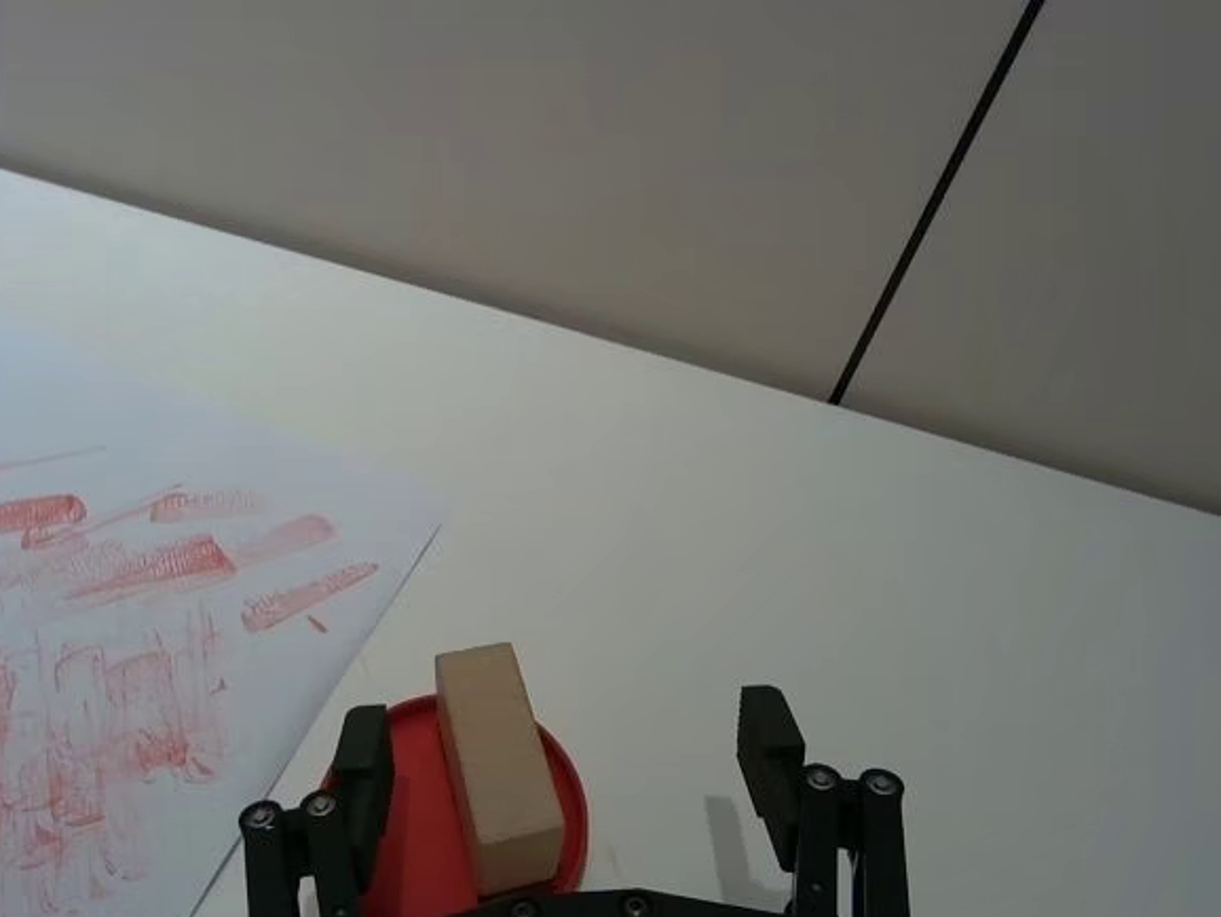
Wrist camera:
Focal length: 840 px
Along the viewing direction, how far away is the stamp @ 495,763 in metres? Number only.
0.17
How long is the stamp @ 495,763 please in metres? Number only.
0.05
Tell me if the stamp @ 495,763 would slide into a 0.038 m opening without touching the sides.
yes
